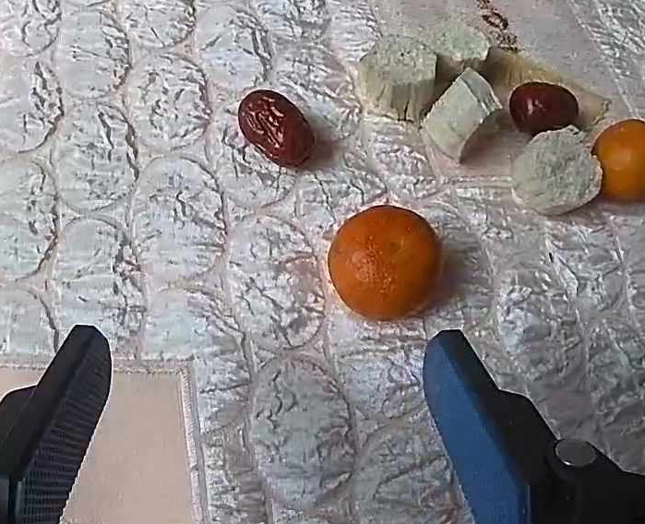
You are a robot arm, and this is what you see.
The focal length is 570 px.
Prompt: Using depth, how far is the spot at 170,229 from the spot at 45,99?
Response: 0.072 m

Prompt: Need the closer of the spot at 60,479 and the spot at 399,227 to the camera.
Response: The spot at 60,479

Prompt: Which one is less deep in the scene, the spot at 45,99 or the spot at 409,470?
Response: The spot at 409,470

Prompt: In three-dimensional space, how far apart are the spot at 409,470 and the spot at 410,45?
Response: 0.144 m

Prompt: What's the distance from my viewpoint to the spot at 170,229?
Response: 0.174 m

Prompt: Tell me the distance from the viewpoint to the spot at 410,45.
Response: 0.195 m

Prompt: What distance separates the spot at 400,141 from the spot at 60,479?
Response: 0.154 m

